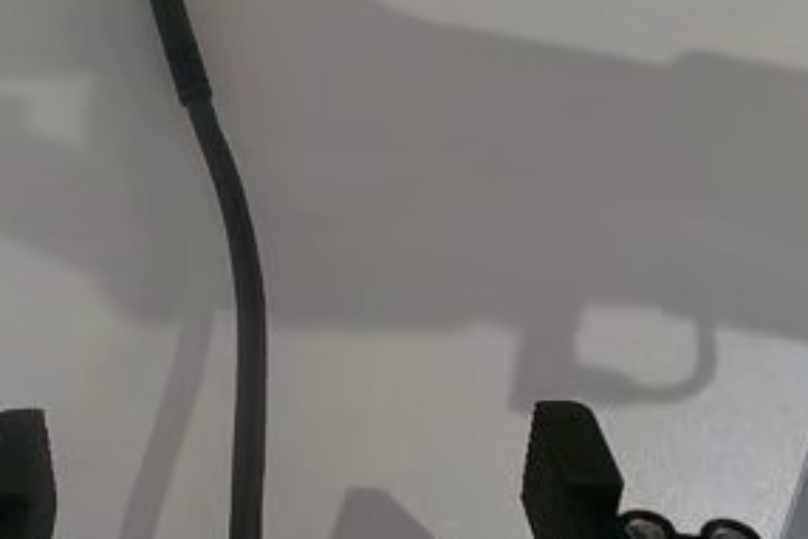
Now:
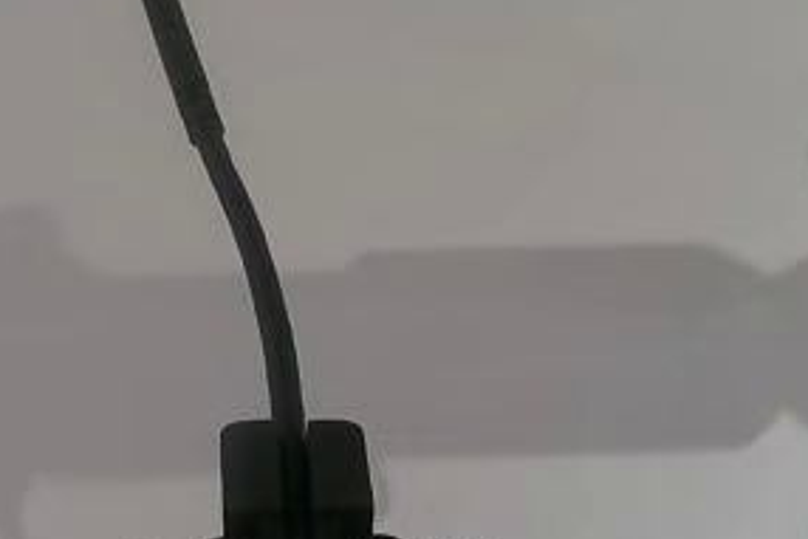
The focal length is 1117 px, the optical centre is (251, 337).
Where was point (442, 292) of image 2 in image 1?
[357, 83]
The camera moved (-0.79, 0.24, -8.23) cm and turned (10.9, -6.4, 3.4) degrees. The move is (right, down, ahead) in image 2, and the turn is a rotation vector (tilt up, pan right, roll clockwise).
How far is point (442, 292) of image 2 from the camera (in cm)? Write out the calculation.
Same point in image 1: (357, 83)
Lens distortion: small
Without the rotation = (357, 83) rotated by (-10.9, 6.4, -3.4) degrees = (472, 288)
Shift in x = 472 − 442 = 30 px
Pixels from centre = 472 − 251 = 221 px
Depth = (focal length × move right − pixels from centre × move ahead) ÷ shift = (1117 × (-0.79) − 221 × (-8.23)) ÷ 30 = (-882.43 − (-1818.83)) ÷ 30 = 936.4 ÷ 30 = 31.2 cm
